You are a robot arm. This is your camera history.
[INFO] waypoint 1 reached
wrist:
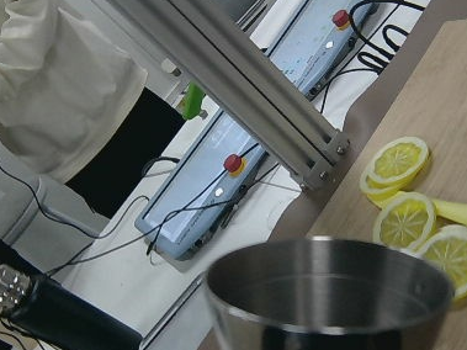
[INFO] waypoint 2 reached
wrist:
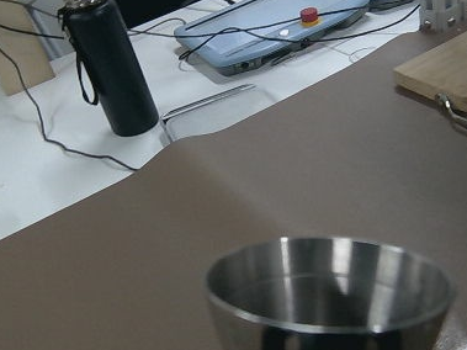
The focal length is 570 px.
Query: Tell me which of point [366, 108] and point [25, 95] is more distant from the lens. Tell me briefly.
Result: My answer is point [25, 95].
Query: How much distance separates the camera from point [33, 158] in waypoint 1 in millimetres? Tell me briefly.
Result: Estimated at 1469 mm.
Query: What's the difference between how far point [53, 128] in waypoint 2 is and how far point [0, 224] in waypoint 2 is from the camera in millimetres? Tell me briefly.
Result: Just about 183 mm.
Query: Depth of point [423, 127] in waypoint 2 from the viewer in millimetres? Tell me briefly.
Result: I'd estimate 492 mm.
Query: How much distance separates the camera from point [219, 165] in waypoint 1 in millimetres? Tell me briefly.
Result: 968 mm.
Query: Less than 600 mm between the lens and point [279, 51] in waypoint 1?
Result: no
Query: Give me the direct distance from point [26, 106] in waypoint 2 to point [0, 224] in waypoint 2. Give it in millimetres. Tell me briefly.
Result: About 335 mm.
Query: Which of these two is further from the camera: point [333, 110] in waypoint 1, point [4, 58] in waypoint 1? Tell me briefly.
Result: Farther: point [4, 58] in waypoint 1
